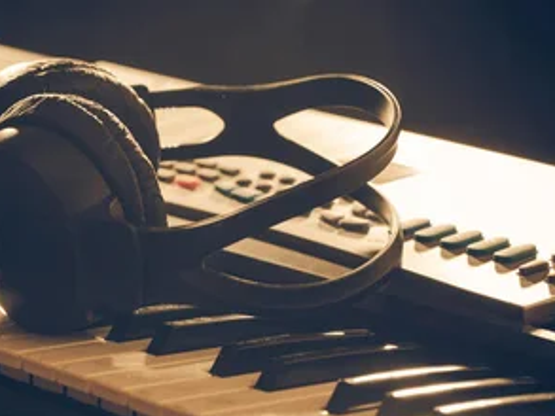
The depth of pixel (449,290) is 93.4cm.
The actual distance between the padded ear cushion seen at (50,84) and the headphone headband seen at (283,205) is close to 13.8cm.
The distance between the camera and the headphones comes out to 91.6cm.
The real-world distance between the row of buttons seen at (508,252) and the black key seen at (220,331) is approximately 13.0cm.
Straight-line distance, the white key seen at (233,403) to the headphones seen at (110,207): 10.4cm.
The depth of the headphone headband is 88.5cm.
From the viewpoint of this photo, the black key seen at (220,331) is 95.0cm away.
